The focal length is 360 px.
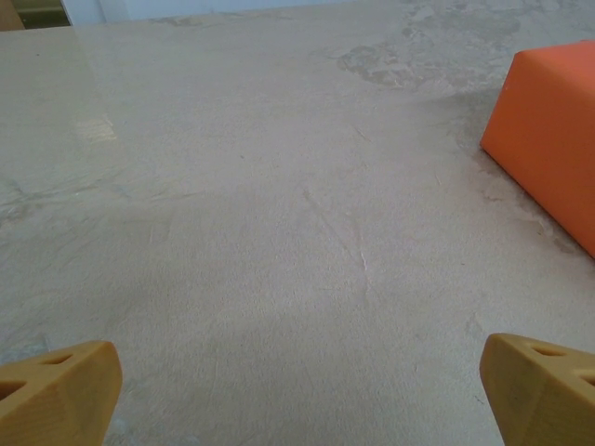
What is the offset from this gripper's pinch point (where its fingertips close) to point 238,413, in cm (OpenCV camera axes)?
(-2.3, 4.2, 5.0)

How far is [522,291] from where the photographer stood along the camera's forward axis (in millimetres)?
184

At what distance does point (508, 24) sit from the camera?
0.41 m

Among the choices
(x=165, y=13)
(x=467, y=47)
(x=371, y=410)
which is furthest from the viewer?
(x=165, y=13)

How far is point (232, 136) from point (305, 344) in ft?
0.52

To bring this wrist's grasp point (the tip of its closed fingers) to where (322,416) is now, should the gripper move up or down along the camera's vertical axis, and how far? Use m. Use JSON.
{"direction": "down", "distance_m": 0.044}

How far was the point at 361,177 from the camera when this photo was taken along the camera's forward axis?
0.23m

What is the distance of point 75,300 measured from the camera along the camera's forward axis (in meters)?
0.17

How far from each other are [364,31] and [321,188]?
24.3cm

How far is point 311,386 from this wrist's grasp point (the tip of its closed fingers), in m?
0.07

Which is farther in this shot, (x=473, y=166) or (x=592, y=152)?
(x=473, y=166)

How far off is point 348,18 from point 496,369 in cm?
40.8

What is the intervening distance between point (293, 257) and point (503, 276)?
0.365 feet

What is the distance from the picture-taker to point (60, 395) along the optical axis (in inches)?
2.87

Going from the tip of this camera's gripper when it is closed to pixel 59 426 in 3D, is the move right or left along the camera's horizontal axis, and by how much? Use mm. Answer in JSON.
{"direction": "left", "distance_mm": 48}

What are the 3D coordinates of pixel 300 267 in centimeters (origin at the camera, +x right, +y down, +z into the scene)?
(0.4, 2.4, 18.9)

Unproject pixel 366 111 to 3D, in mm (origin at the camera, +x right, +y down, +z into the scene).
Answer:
(57, -86, 283)

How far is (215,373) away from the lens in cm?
15.3

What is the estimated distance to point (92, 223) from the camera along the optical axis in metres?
0.20

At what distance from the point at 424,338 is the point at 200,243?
0.12 meters

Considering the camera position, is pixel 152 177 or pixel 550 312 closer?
pixel 550 312

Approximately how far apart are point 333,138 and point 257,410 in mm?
182

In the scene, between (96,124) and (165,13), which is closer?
(96,124)

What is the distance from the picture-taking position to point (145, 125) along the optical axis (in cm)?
26.2

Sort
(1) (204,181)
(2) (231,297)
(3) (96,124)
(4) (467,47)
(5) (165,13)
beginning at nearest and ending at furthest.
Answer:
(2) (231,297), (1) (204,181), (3) (96,124), (4) (467,47), (5) (165,13)

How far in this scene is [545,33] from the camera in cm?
39.3

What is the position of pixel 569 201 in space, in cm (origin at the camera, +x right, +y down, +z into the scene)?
(15.5, -1.1, 20.1)
